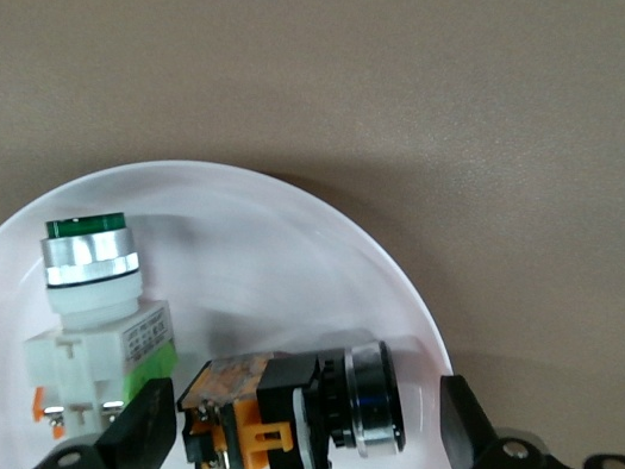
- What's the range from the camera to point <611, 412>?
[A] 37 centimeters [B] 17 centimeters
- [B]
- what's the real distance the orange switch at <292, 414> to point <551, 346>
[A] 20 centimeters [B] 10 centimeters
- [B]
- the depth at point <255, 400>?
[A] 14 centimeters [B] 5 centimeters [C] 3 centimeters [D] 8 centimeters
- [A]
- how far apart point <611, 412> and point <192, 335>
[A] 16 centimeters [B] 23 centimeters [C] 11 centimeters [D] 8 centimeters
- [A]
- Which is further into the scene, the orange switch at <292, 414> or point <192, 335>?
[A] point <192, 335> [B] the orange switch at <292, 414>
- [A]
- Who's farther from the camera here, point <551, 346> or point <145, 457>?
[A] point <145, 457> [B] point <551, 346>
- [B]
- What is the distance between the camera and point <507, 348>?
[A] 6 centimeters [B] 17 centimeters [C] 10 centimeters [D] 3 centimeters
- [B]
